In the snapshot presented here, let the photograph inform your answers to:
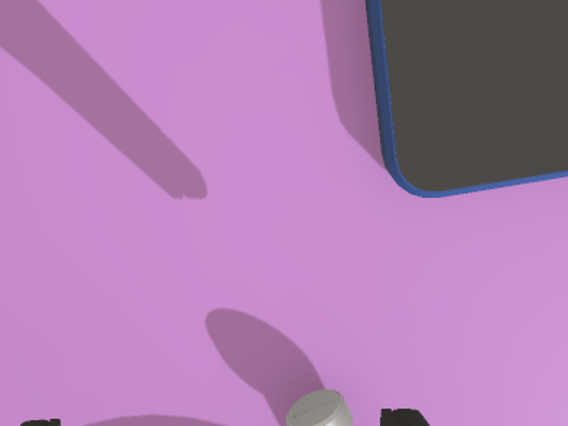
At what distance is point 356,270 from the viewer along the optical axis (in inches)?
6.89

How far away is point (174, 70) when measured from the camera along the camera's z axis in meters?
0.158

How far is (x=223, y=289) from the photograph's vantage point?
174 mm

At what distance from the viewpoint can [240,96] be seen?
0.161 m

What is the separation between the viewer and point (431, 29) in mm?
151

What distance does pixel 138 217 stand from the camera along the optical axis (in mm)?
167

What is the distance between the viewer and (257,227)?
0.558 ft

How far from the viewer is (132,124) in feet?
0.527

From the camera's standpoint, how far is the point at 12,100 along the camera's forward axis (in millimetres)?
157
